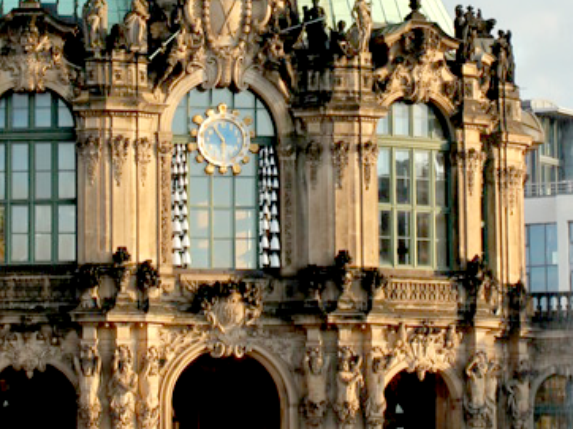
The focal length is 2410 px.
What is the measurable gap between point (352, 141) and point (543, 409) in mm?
9560

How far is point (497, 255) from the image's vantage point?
2492 inches

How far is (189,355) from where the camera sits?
5975 centimetres

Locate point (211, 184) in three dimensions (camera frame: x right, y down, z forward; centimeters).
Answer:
(-190, -76, 6090)

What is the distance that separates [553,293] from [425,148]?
582 cm

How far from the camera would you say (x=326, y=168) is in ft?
199

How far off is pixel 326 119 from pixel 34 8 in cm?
783

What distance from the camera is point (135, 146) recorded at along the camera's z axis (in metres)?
59.9

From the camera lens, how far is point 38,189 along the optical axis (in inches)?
2371

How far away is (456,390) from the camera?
202 feet

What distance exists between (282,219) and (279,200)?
1.63ft

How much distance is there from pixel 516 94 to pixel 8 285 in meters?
14.7

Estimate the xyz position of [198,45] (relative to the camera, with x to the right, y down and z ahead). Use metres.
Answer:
(-2.21, -4.26, 60.75)

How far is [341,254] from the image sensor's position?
2370 inches

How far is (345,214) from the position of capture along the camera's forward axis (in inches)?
2389

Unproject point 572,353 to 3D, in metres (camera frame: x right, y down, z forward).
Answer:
(7.60, 3.71, 64.24)

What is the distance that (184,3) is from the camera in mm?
60876

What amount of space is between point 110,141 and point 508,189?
436 inches
